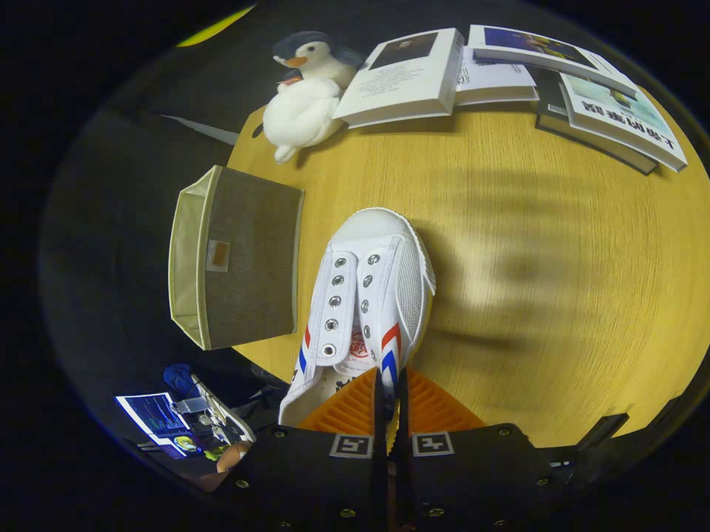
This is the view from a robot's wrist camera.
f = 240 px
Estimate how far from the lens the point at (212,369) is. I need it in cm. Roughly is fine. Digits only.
101
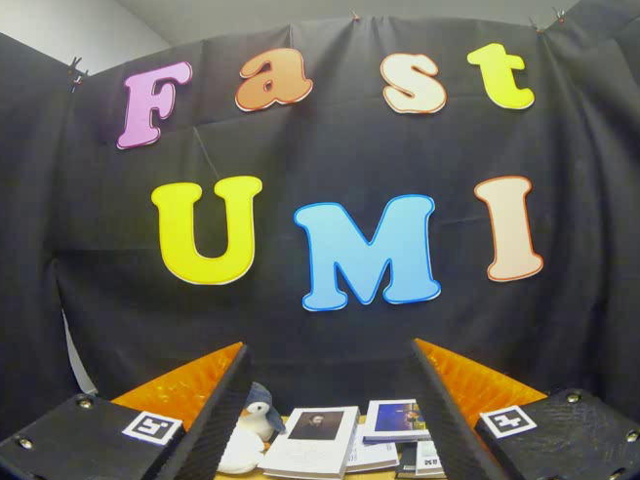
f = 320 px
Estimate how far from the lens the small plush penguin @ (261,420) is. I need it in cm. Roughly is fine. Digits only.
58
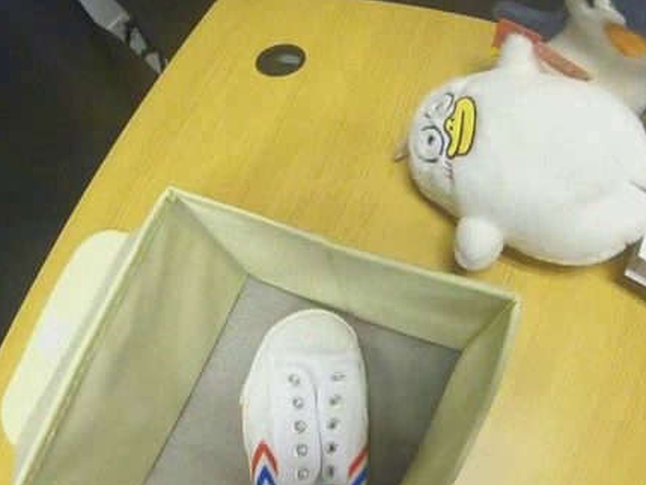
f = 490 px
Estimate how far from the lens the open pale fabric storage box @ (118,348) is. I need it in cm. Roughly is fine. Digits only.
25
